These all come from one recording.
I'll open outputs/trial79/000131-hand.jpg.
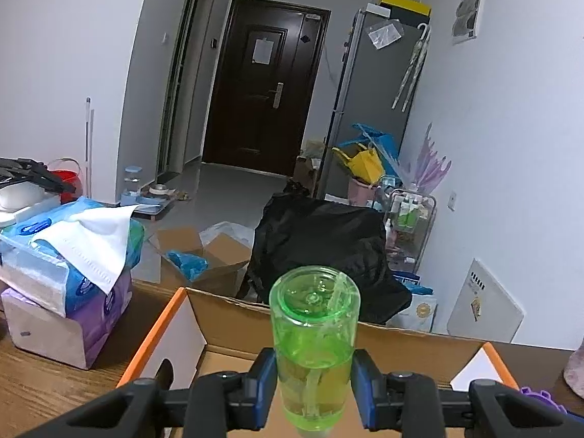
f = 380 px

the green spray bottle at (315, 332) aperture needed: 1.1 in
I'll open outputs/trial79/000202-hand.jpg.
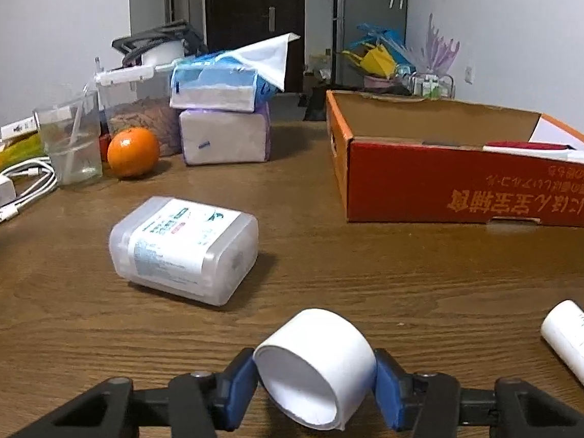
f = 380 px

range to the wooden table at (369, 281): 10.0 in
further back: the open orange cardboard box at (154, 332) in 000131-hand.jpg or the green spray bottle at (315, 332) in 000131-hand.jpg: The open orange cardboard box
